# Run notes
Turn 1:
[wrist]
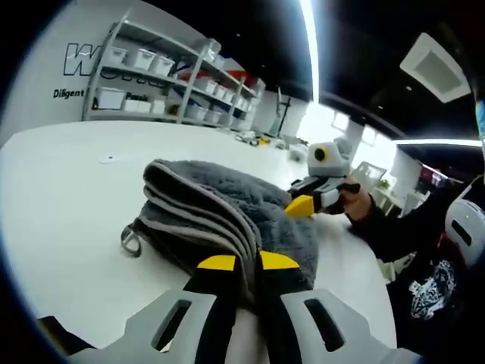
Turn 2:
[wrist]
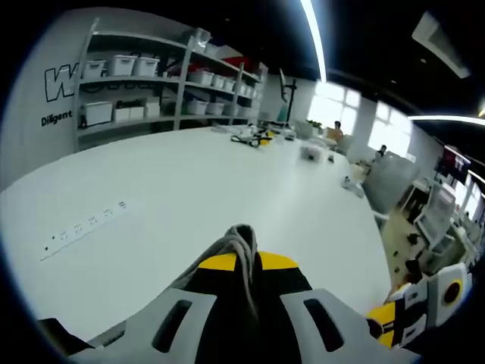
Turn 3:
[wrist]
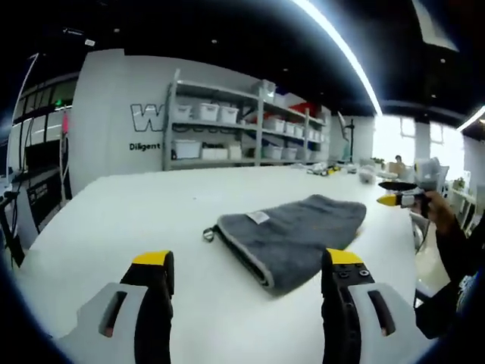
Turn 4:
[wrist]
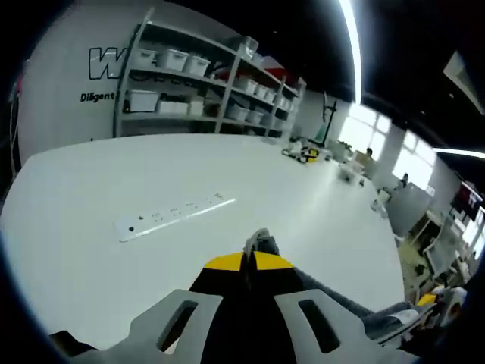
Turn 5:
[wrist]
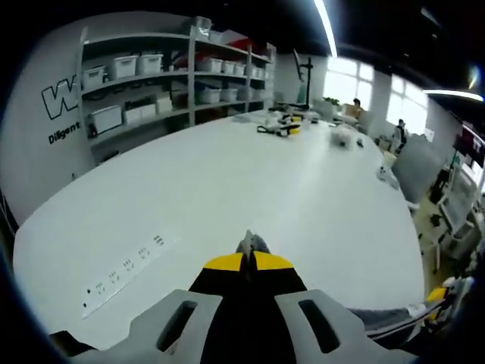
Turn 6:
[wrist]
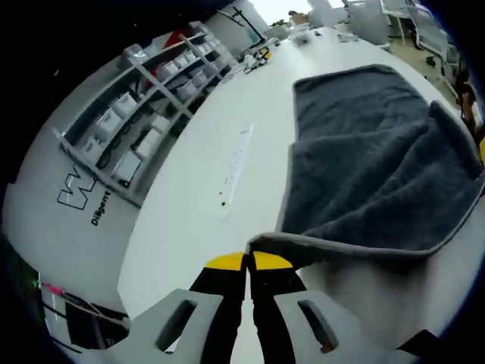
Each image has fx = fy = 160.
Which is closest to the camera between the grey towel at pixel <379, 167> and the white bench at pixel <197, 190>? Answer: grey towel
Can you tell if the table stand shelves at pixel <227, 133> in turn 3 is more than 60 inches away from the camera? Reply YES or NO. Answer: YES
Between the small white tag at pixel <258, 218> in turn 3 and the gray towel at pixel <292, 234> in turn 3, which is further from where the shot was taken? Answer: small white tag
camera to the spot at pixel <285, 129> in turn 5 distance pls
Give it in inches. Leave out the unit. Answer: 31.5
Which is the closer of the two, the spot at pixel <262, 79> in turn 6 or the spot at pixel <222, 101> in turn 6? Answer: spot at pixel <262, 79> in turn 6
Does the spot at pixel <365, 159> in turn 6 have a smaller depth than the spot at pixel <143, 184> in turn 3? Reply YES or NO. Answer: YES
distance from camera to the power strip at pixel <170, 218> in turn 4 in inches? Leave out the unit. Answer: 11.1
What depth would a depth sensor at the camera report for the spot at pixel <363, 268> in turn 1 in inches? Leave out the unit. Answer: 7.7
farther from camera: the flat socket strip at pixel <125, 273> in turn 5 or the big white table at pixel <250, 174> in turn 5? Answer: big white table
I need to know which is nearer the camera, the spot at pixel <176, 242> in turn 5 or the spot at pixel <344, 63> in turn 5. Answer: spot at pixel <176, 242> in turn 5
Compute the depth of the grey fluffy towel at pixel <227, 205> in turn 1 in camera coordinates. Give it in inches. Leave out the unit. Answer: 4.5
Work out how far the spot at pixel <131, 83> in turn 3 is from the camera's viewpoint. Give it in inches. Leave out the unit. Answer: 66.3
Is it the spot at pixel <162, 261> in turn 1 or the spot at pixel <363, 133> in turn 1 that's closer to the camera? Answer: spot at pixel <162, 261> in turn 1
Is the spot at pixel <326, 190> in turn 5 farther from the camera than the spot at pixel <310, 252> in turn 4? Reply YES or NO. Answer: YES
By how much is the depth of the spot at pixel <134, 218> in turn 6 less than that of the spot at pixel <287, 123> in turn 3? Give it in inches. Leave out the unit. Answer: 48.1
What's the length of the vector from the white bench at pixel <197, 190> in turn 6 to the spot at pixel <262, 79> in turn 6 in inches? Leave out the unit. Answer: 23.7
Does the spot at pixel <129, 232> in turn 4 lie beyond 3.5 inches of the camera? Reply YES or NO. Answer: YES
